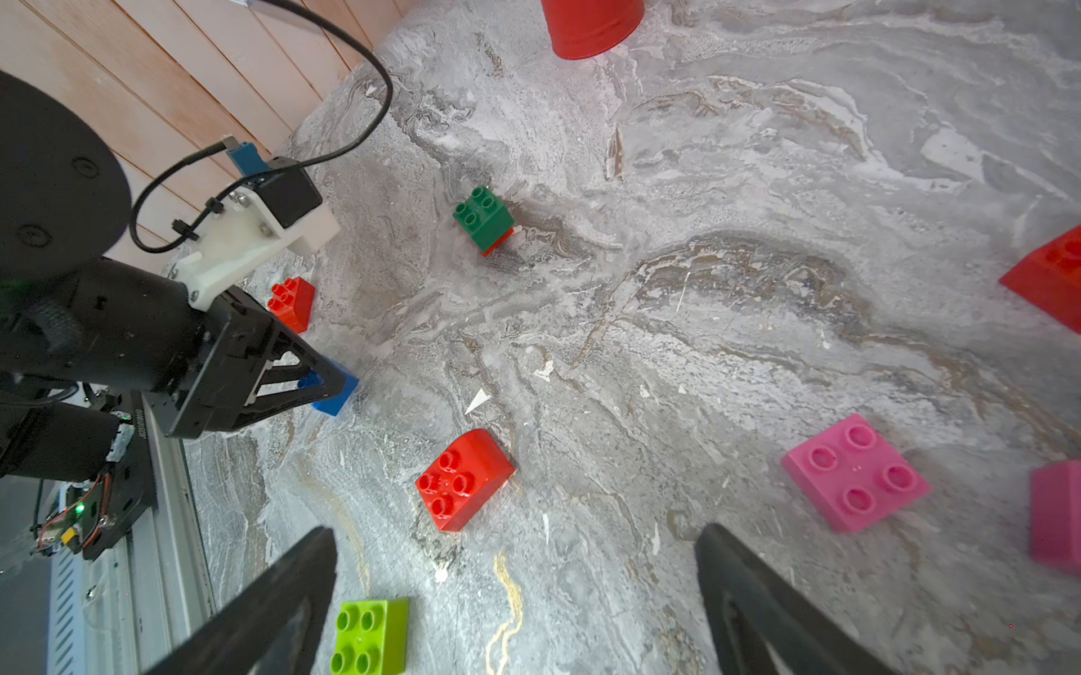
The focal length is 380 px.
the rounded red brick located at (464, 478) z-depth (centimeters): 21
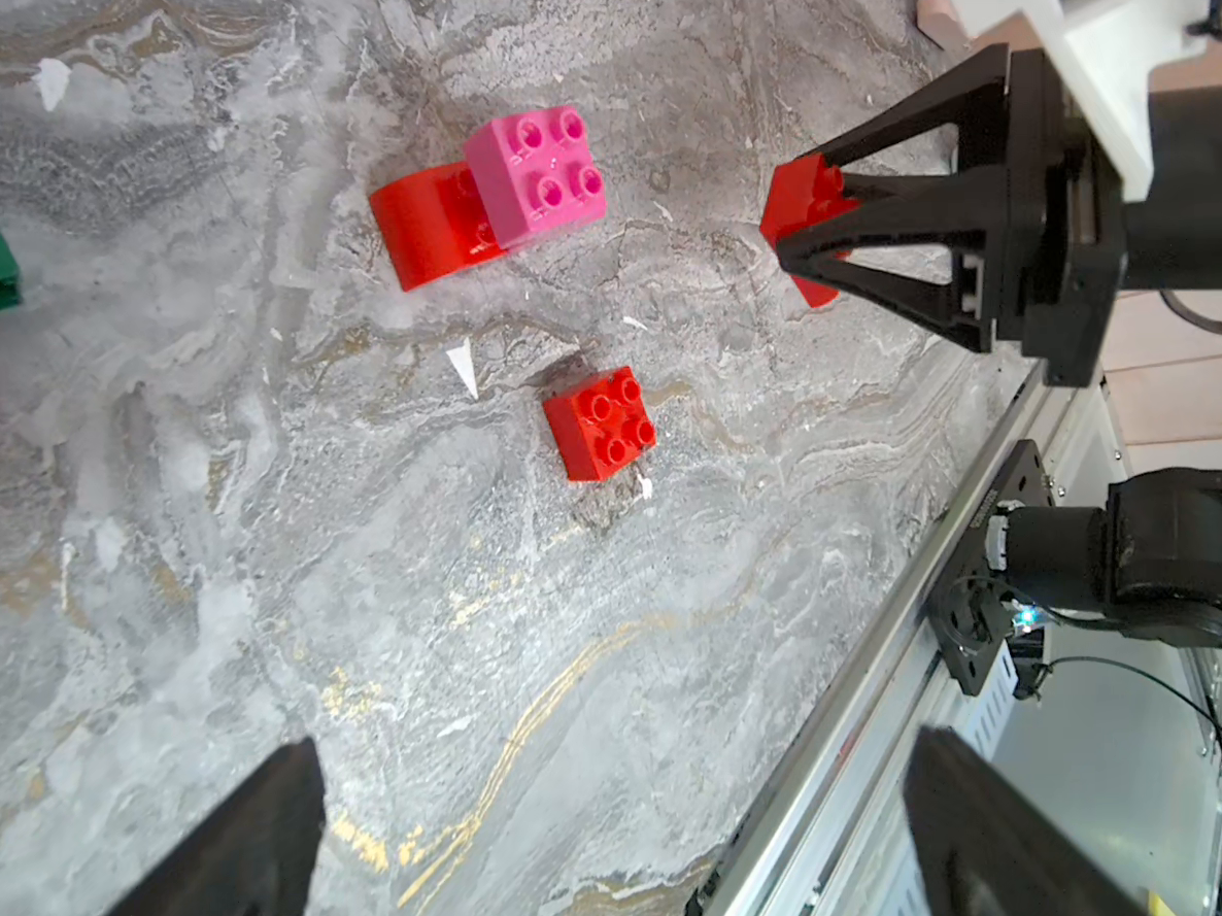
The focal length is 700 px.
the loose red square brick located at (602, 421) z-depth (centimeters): 25
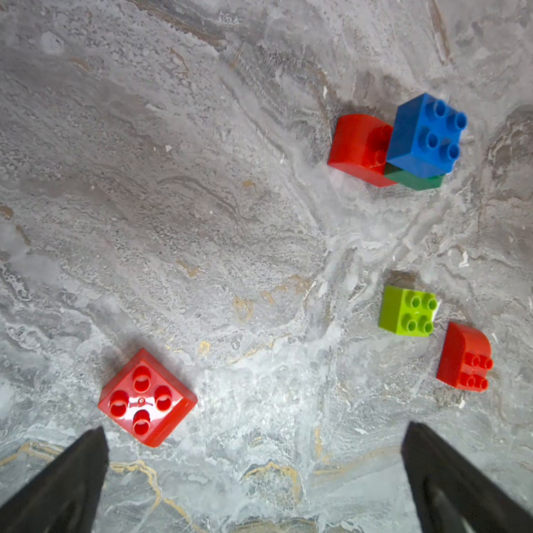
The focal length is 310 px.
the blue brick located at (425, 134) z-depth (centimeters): 16
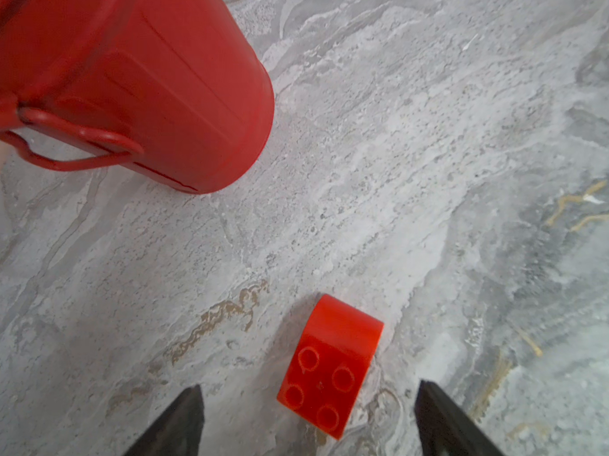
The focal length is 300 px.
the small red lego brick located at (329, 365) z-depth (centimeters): 13
